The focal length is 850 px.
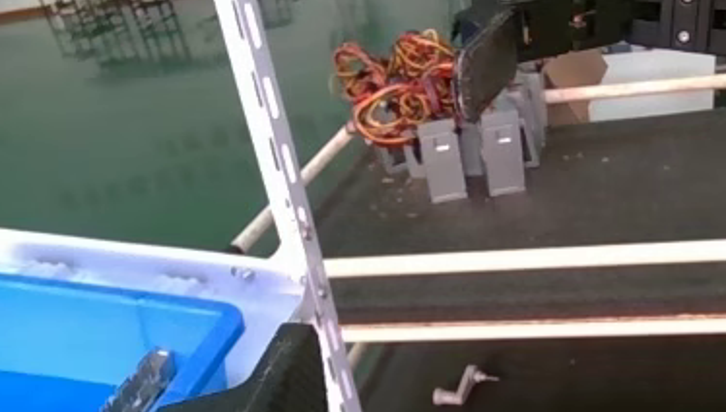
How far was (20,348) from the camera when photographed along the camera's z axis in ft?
1.981

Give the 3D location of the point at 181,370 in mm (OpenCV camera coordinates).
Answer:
(-105, 99, 528)

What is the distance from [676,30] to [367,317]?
0.927m

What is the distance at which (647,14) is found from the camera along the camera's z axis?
315mm

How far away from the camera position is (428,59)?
4.992ft

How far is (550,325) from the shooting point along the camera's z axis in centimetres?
109.6

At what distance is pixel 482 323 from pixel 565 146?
0.568 meters

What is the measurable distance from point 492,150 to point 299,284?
827 millimetres

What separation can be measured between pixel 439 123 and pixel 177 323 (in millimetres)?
942

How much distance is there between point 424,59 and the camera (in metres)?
1.527

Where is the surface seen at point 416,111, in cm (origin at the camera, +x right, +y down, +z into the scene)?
(9.6, -15.8, 147.7)

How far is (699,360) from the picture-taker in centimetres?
148.8

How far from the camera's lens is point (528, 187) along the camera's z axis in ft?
4.739

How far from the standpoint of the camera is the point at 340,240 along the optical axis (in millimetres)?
1404

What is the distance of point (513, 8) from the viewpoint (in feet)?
0.974

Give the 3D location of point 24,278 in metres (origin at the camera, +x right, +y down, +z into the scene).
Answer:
(-0.210, 0.049, 0.589)

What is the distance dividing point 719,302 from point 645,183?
0.373 m

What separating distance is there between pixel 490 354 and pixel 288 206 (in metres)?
1.045
